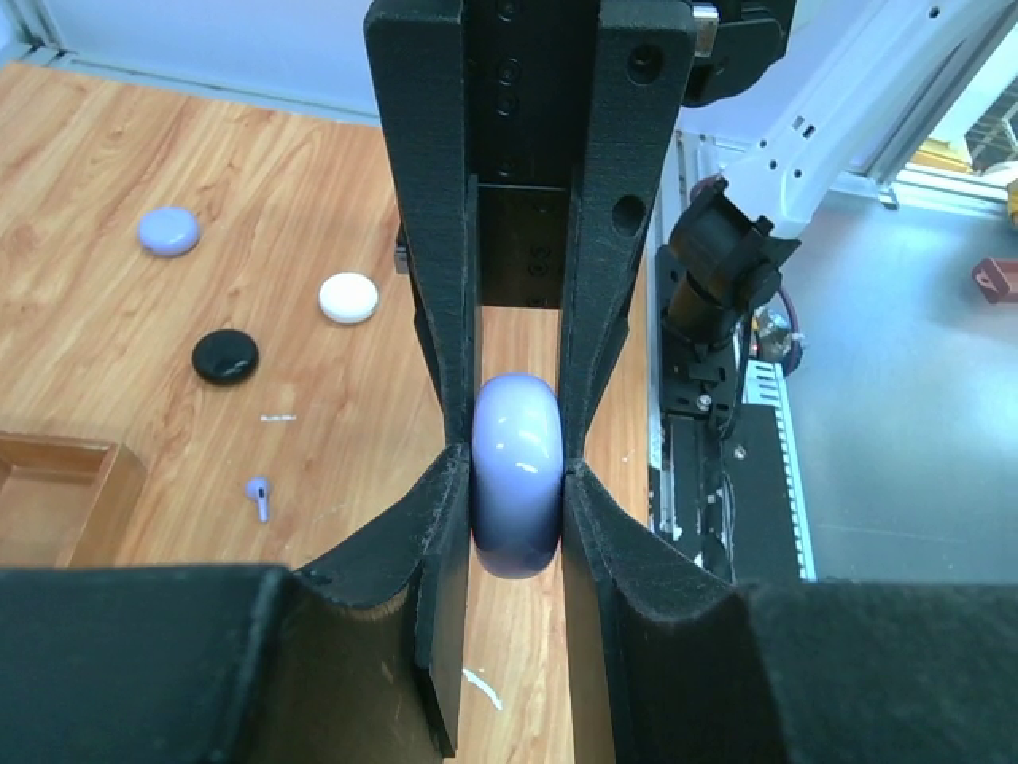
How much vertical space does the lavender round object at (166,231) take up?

In this pose, the height of the lavender round object at (166,231) is 0.021 metres.

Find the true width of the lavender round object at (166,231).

Measured across, the lavender round object at (166,231) comes to 0.048 metres.

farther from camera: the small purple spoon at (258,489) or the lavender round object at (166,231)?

Given the small purple spoon at (258,489) and the lavender round object at (166,231), the farther one from the lens is the lavender round object.

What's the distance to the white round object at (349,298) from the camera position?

Measured from the camera, the white round object at (349,298) is 0.532 metres away.

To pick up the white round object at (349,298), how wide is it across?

Side to side, the width of the white round object at (349,298) is about 0.049 metres.

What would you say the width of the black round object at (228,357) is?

Width-wise, the black round object at (228,357) comes in at 0.048 metres.

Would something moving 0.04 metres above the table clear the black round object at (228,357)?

Yes

